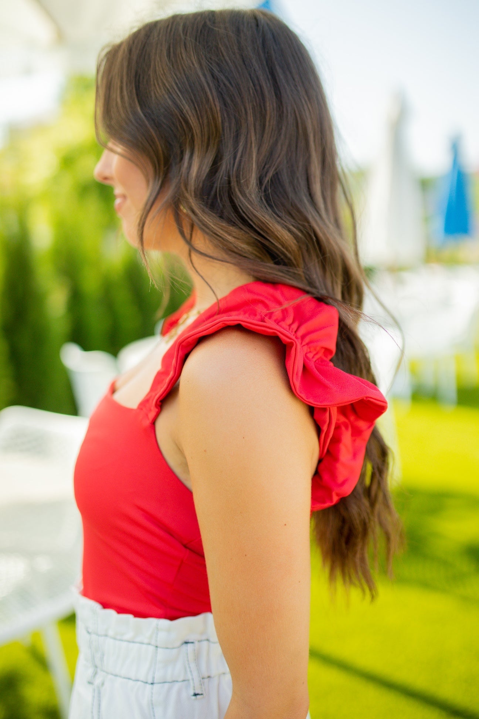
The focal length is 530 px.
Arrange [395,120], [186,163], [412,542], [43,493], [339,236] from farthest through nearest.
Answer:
[395,120]
[412,542]
[43,493]
[339,236]
[186,163]

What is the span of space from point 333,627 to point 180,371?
7.34 ft

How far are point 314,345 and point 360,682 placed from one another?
6.52 feet

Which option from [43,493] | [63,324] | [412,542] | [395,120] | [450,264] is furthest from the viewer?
[450,264]

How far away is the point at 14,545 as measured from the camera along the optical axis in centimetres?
185

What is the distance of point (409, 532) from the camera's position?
3.26 metres

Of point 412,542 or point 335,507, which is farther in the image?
point 412,542

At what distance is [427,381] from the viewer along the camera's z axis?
623 cm

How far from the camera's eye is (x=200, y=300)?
42.4 inches

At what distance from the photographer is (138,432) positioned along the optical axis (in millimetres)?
862

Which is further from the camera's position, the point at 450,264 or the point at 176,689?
the point at 450,264

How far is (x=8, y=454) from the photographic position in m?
2.16

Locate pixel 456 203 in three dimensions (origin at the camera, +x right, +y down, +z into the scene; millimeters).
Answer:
(3137, -2246, 7609)

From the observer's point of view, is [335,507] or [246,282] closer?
[246,282]

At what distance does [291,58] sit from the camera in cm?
97

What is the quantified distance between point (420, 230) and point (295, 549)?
6557mm

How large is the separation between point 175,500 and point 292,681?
30cm

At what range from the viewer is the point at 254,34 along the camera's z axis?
0.95 m

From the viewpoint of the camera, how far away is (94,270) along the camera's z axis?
5375 millimetres

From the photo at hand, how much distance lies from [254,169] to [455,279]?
7.05 metres

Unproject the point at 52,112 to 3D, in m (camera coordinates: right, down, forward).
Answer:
(-6.37, -8.41, 17.95)

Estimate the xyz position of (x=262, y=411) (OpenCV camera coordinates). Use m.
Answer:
(0.03, 0.07, 0.68)

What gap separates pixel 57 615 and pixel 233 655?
1204mm
